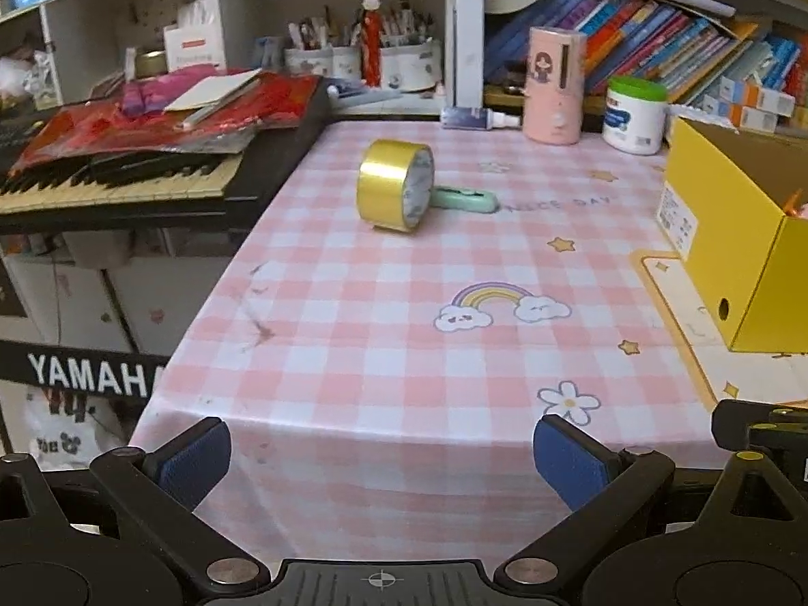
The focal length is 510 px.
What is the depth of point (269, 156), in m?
0.59
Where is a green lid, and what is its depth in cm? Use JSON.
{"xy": [638, 90], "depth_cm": 61.6}
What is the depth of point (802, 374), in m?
0.30
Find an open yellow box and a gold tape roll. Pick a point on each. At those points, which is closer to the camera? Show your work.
Open yellow box: at (792, 252), depth ≈ 26.9 cm
Gold tape roll: at (394, 194), depth ≈ 42.9 cm
Depths: 26.9 < 42.9
Closer: open yellow box
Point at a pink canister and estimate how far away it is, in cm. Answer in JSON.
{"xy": [553, 84], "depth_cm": 63.0}
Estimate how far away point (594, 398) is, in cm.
30.5
